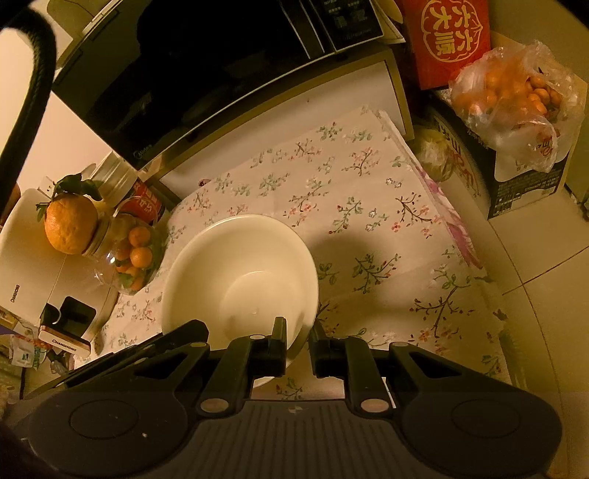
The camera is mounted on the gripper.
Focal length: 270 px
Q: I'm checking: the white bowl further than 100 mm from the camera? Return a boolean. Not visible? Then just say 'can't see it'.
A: True
